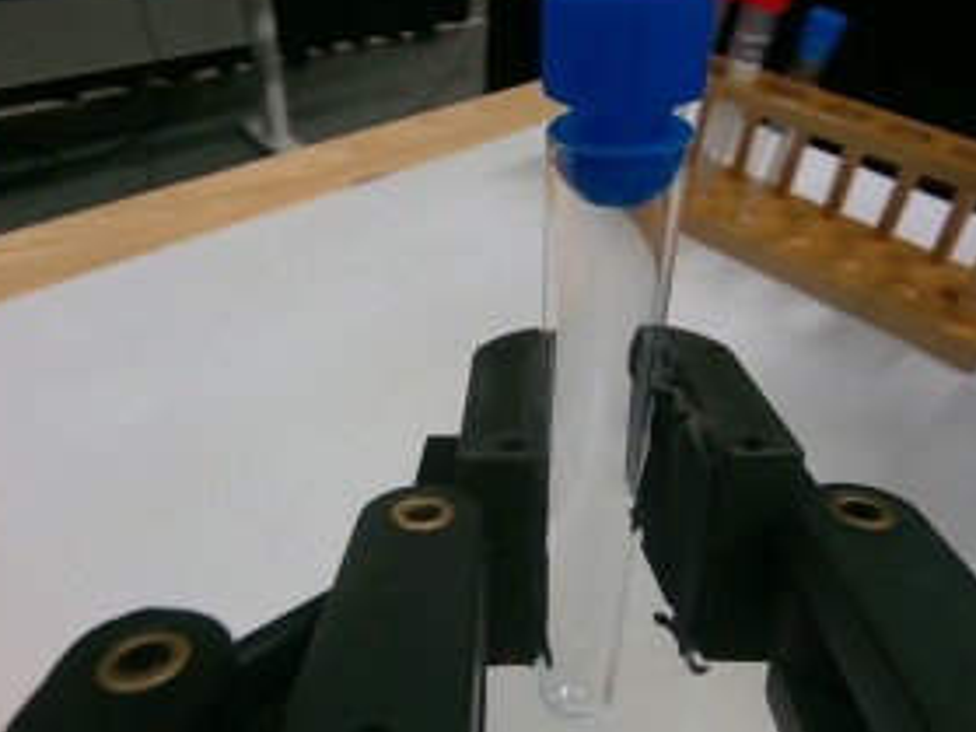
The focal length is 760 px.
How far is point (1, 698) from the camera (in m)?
0.206
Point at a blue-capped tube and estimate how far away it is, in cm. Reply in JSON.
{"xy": [631, 8], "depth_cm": 5.5}
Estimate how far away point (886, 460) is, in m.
0.301
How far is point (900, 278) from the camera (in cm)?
37.9
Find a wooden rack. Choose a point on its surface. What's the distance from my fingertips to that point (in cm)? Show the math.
Where the fingertips would meet: pixel (589, 420), depth: about 11.4 cm
Wooden rack: pixel (939, 302), depth: about 36.5 cm
Ahead = object depth - fingertip depth = 36.5 - 11.4 = 25.1 cm
Right of the fingertips: about 19.0 cm
Down from the fingertips: about -4.0 cm
Distance = sqrt(ahead^2 + right^2 + down^2) = sqrt(25.1^2 + 19.0^2 + (-4.0)^2) = 31.7 cm
